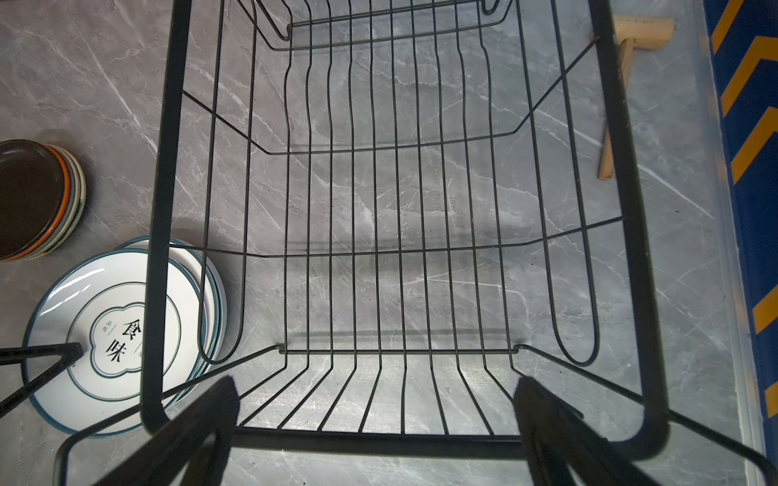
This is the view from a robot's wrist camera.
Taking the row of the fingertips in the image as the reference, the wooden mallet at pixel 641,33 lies above it.
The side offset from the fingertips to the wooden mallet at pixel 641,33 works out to 29.8 cm right.
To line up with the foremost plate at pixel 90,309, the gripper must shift left.
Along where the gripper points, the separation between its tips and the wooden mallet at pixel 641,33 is 30.3 cm.
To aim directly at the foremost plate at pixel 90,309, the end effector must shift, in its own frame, down.
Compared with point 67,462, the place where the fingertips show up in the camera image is higher.
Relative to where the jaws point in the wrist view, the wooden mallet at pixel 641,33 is 14.0 cm up.
